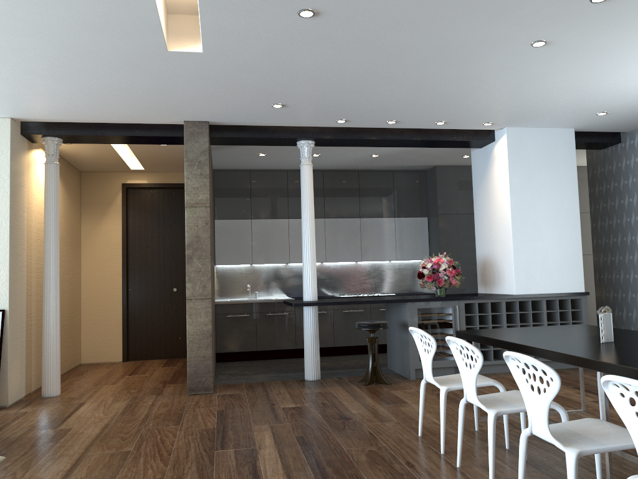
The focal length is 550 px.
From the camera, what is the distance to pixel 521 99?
5751 millimetres

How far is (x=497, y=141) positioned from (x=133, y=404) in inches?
207

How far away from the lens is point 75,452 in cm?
401

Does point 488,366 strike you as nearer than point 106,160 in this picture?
Yes

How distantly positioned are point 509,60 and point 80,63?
3.56 metres

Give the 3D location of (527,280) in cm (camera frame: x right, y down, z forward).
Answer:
(253, 50, 672)

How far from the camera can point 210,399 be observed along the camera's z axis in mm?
5683

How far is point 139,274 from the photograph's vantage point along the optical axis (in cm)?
883

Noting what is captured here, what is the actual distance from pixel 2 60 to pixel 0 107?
4.36 feet

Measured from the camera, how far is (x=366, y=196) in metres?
9.23

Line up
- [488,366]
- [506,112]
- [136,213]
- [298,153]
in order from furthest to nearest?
[136,213] → [298,153] → [488,366] → [506,112]

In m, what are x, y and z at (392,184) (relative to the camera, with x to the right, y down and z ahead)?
(1.25, -0.93, 9.32)

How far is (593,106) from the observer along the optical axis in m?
6.07

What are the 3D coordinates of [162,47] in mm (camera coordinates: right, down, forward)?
(-1188, -1463, 4206)

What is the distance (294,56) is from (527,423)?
3.48 m

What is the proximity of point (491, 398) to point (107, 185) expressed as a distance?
7.18m

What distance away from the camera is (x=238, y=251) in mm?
8797

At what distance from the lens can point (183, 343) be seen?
887 centimetres

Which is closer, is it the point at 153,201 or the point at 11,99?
the point at 11,99

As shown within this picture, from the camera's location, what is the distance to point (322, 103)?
18.6ft

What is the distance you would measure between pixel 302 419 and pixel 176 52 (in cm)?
319

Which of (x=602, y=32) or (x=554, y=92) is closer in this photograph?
(x=602, y=32)

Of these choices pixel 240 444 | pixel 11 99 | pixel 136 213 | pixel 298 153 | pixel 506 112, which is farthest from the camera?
pixel 136 213
